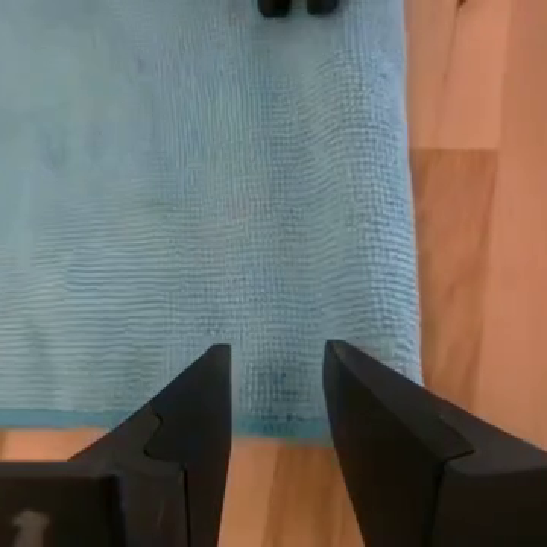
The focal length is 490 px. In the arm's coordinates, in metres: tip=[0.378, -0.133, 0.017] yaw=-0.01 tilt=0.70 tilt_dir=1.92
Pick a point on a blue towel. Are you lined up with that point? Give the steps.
Blue towel: at (139, 204)
Going straight down, the gripper lands at: (285, 371)
Gap right in the picture ~ -0.043 m
Gap up in the picture ~ 0.051 m
Picture right, in the arm's axes = (cos(yaw), sin(yaw)) = (cos(-0.01), sin(-0.01)) = (1.000, -0.010)
Picture up, in the arm's axes = (-sin(yaw), cos(yaw)) = (0.010, 1.000)
Move = gap right * picture right + gap up * picture up = -0.043 * (1.000, -0.010) + 0.051 * (0.010, 1.000) = (-0.042, 0.051) m
New position = tip + move = (0.378, -0.133) + (-0.042, 0.051) = (0.336, -0.082) m
Distance to move = sqrt((-0.042)**2 + 0.051**2) = 0.066 m
Lined up (within 0.02 m)? 0.066 >= 0.02, so no
